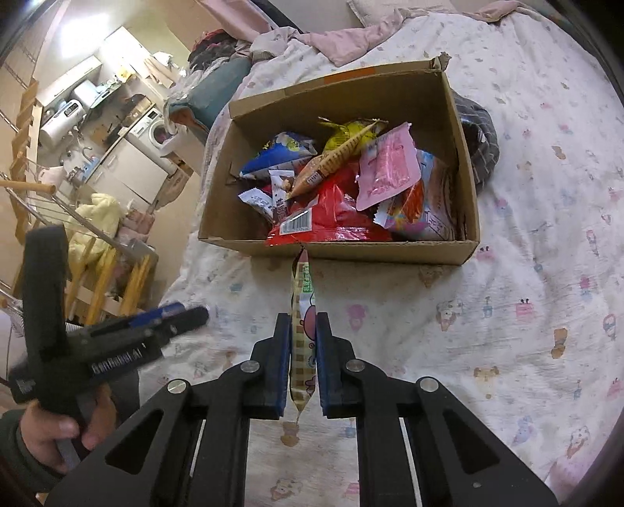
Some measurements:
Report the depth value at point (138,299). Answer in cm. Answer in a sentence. In this image, the depth of point (138,299) is roughly 124.9 cm.
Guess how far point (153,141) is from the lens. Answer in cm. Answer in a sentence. From the viewpoint of this photo, point (153,141) is 212.3 cm away.
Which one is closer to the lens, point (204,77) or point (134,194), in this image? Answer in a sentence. Between point (204,77) and point (134,194), the one that comes first in depth is point (204,77).
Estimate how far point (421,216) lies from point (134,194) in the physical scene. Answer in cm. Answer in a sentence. Measured in 3D, the distance from point (134,194) to point (421,216) is 270.8 cm.
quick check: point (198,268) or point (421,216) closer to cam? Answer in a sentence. When point (198,268) and point (421,216) are compared by distance to the camera, the closer is point (421,216).
